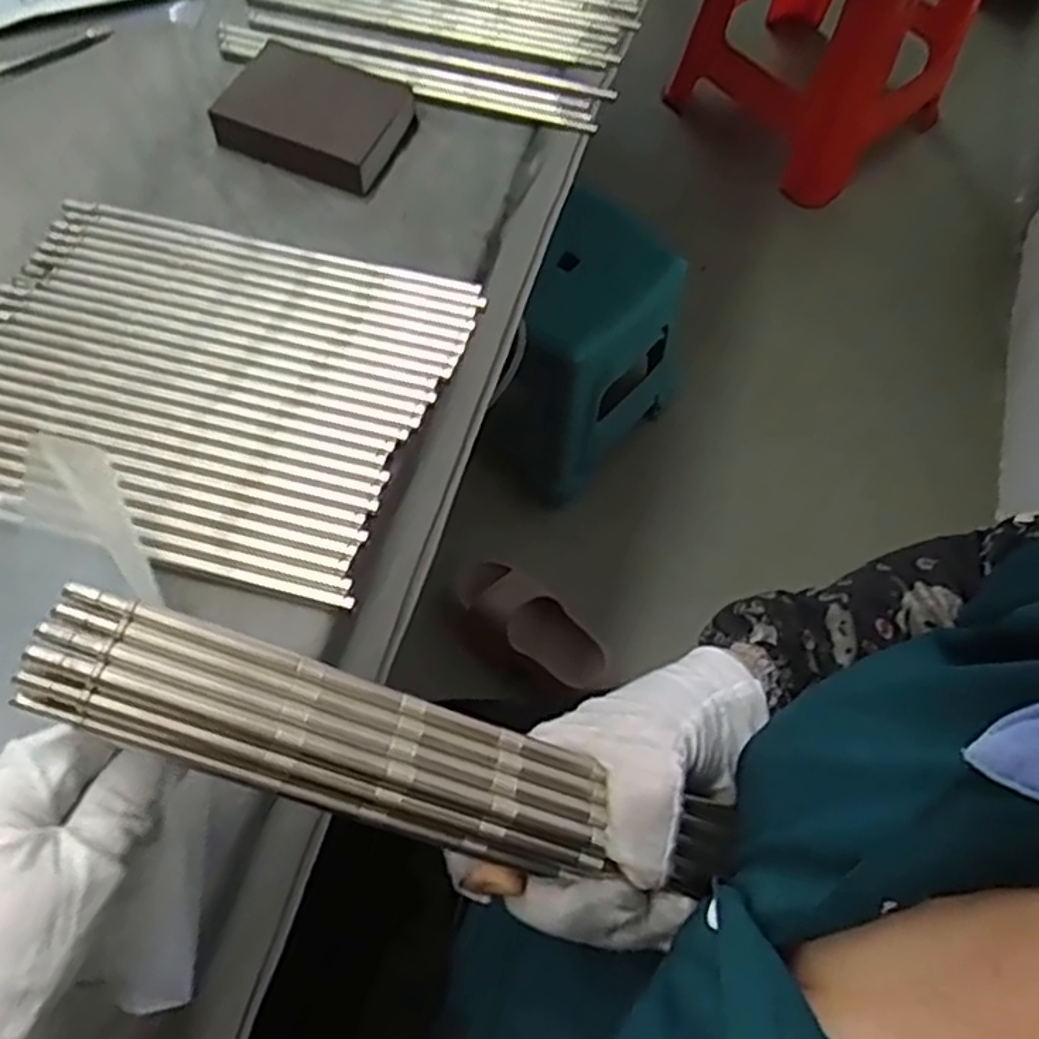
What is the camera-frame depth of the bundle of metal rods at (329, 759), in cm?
26.0
